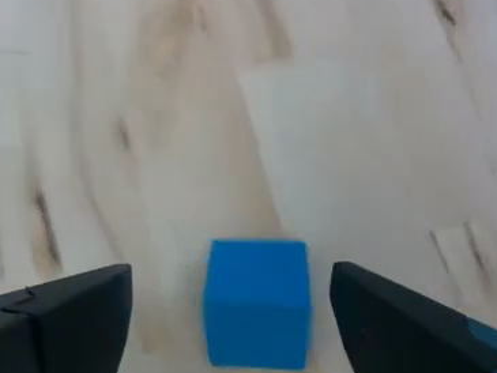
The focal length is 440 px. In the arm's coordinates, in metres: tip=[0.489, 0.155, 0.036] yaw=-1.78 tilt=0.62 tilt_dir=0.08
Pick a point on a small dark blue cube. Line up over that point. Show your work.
Small dark blue cube: pixel (256, 302)
Spot straight below the gripper: (236, 287)
Error right in the image ~ 0.005 m
Error up in the image ~ -0.004 m
Image right, in the arm's axes = (cos(yaw), sin(yaw)) = (cos(-1.78), sin(-1.78)) = (-0.208, -0.978)
Image up, in the arm's axes = (-sin(yaw), cos(yaw)) = (0.978, -0.208)
Move = error right * image right + error up * image up = 0.005 * (-0.208, -0.978) + (-0.004) * (0.978, -0.208) = (-0.005, -0.004) m
Goal = tip + move = (0.489, 0.155) + (-0.005, -0.004) = (0.484, 0.151) m
Distance to move = sqrt((-0.005)**2 + (-0.004)**2) = 0.006 m
Already lined up (within 0.02 m)? 0.006 < 0.02, so yes
